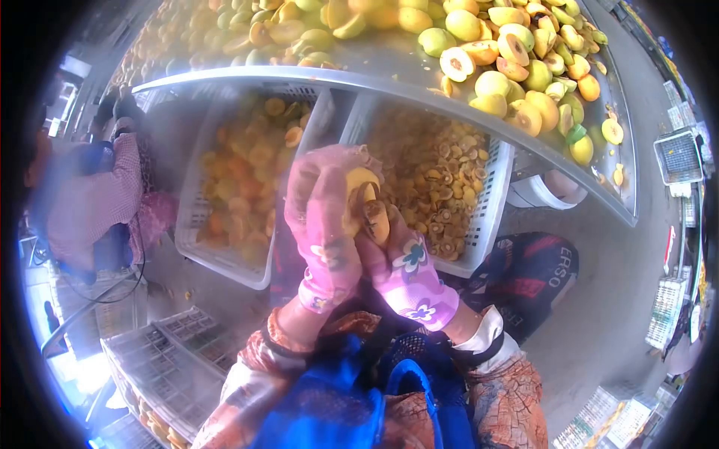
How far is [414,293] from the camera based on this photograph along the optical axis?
212 millimetres

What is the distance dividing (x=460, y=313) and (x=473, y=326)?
2.7 centimetres

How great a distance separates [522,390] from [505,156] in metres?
0.442

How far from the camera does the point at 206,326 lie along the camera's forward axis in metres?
0.711

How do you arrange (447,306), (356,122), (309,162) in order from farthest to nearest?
(356,122), (447,306), (309,162)

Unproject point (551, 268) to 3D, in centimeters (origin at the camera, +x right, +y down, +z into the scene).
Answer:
(24.6, 5.1, 23.6)

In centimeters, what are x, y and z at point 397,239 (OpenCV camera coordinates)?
(2.5, 0.8, 20.6)

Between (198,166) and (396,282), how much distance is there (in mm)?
669

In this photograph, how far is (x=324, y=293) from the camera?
0.198m

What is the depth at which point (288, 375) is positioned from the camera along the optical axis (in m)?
0.242

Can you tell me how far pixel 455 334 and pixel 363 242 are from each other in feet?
0.492

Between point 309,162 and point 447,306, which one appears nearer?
point 309,162

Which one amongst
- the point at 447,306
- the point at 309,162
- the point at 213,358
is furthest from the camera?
the point at 213,358

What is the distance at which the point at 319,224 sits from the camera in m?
0.154

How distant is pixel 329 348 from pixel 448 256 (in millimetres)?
355

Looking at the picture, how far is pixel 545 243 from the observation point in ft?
0.849

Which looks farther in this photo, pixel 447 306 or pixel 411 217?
pixel 411 217

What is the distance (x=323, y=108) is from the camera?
0.491 metres

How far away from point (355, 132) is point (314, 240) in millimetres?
387

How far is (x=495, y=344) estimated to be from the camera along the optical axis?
0.751 feet

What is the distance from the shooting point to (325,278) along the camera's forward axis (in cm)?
18.6

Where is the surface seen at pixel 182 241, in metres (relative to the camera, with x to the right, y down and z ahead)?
(-0.565, 0.032, 0.521)
